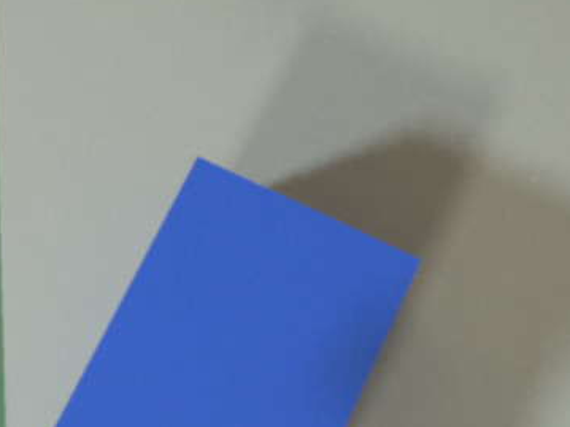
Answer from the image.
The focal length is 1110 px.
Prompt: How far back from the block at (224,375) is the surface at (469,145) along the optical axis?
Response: 4.9 cm

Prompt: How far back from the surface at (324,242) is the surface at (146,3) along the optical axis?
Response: 5.1 cm

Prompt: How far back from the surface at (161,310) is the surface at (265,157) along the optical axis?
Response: 4.5 cm

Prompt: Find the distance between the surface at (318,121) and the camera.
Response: 23.6 cm

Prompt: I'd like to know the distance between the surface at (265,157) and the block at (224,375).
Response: 6.2 cm

